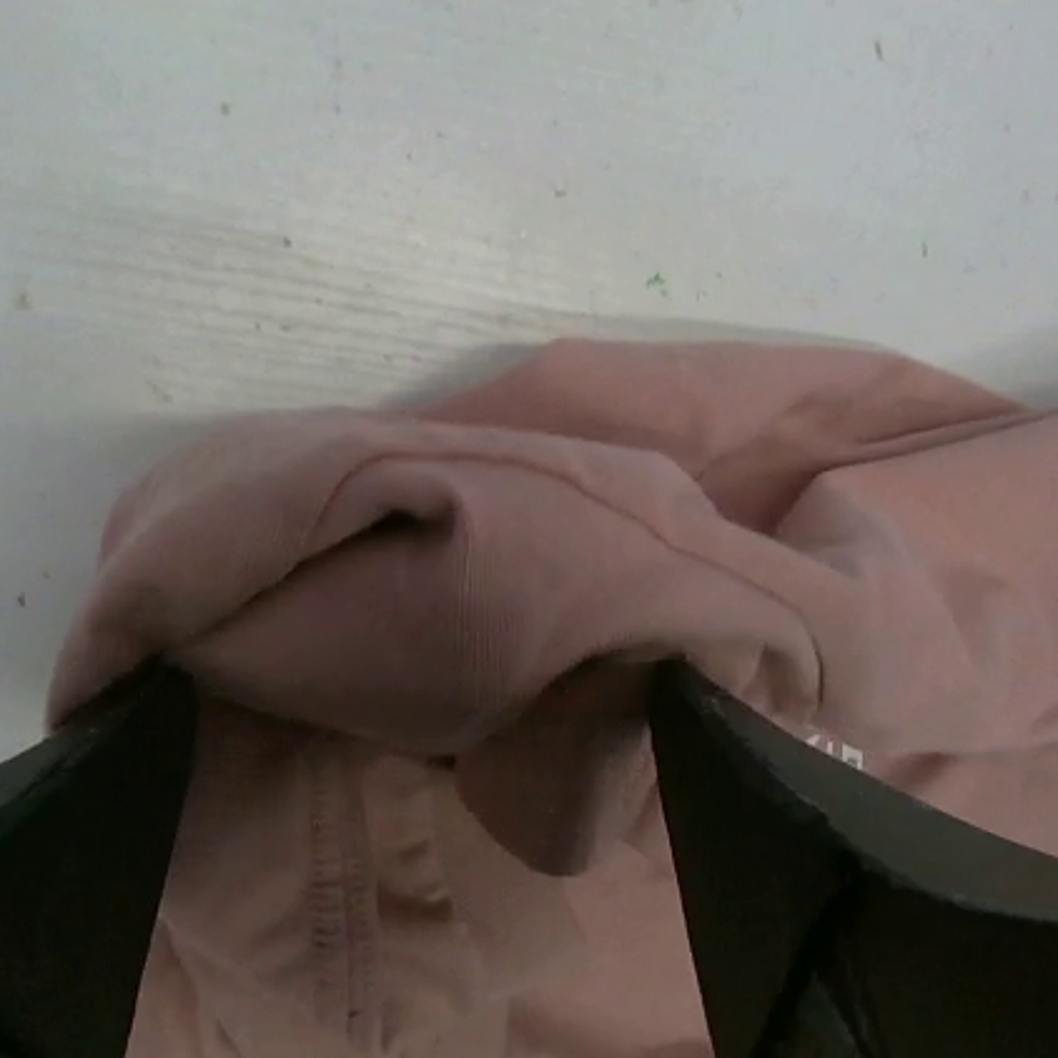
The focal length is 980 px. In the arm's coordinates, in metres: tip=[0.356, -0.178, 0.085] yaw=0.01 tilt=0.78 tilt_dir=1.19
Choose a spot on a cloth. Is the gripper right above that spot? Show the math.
Cloth: pixel (989, 597)
Going straight down, the gripper lands at: (423, 680)
Gap right in the picture: about 0.154 m
Gap up in the picture: about -0.007 m (measured in the arm's xy plane; from this camera angle, the point appears above the landing spot)
Picture right, in the arm's axes = (cos(yaw), sin(yaw)) = (cos(0.01), sin(0.01)) = (1.000, 0.010)
Picture up, in the arm's axes = (-sin(yaw), cos(yaw)) = (-0.010, 1.000)
Move = gap right * picture right + gap up * picture up = 0.154 * (1.000, 0.010) + (-0.007) * (-0.010, 1.000) = (0.154, -0.005) m
Target = tip + move = (0.356, -0.178) + (0.154, -0.005) = (0.510, -0.183) m
Length of the move = sqrt(0.154^2 + (-0.005)^2) = 0.154 m
Lined up (within 0.02 m)? 0.154 >= 0.02, so no
